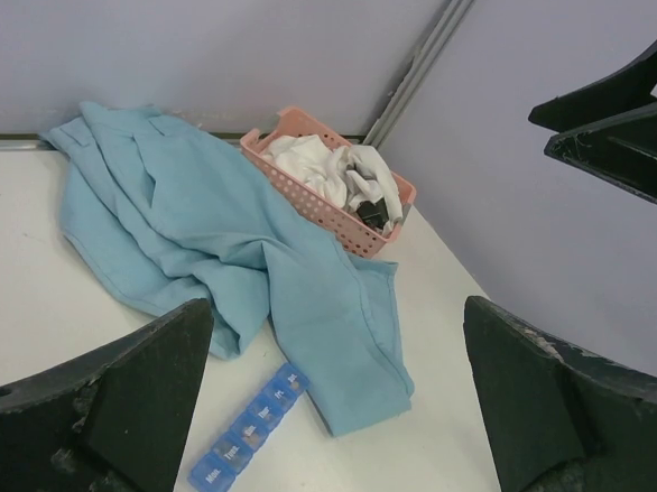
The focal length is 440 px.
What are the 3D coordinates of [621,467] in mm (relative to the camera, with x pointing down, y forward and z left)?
(33, 64, -44)

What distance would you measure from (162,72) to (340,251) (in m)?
0.391

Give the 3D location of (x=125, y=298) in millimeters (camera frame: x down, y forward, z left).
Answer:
(62, 518, 238)

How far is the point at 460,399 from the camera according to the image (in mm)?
659

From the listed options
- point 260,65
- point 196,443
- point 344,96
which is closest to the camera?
point 196,443

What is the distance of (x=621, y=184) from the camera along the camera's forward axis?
11.00 inches

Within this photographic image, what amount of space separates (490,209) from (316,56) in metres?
0.462

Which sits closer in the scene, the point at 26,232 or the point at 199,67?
the point at 26,232

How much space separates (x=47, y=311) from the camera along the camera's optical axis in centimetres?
47.7

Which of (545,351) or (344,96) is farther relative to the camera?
(344,96)

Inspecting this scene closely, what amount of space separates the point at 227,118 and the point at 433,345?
1.820 ft

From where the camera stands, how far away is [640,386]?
0.071 m

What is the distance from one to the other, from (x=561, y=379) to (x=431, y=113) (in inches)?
37.67

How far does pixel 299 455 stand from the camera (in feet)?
1.630

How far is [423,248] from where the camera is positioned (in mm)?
878

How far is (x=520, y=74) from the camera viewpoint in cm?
81.0

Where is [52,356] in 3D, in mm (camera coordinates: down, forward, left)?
(113, 450, 281)

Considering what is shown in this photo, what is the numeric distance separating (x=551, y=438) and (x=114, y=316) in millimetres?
512

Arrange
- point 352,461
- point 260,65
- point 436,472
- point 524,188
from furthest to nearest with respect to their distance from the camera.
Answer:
point 524,188 > point 260,65 > point 436,472 > point 352,461

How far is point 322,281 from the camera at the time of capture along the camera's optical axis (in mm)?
596

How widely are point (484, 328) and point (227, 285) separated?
0.455 metres

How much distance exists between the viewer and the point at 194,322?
5.18 inches

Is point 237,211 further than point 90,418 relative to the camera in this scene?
Yes
